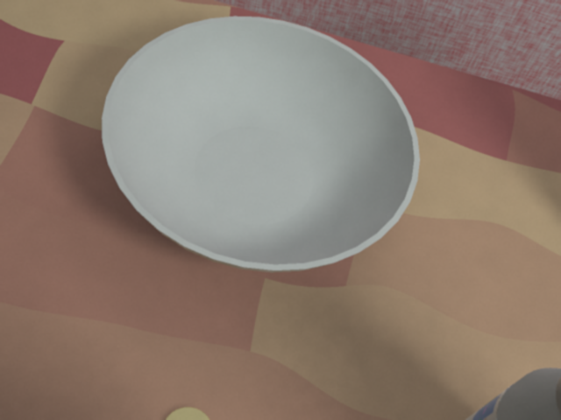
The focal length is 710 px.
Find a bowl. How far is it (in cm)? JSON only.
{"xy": [260, 143], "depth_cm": 41.3}
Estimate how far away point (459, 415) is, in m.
0.35
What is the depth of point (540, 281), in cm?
40.0
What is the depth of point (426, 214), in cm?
41.1
